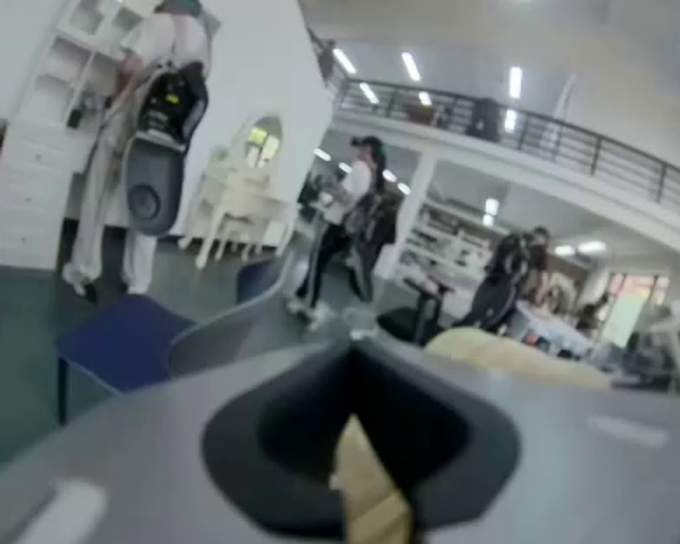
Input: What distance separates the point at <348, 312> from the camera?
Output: about 2.59 m
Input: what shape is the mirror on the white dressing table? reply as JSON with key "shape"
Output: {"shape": "oval"}
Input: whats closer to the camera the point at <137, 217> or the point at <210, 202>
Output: the point at <137, 217>
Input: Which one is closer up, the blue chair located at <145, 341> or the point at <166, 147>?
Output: the blue chair located at <145, 341>
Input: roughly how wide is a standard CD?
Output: A standard CD is 12 cm across.
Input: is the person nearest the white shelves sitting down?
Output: No, they're standing.
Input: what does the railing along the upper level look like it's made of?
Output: It looks like dark painted metal.
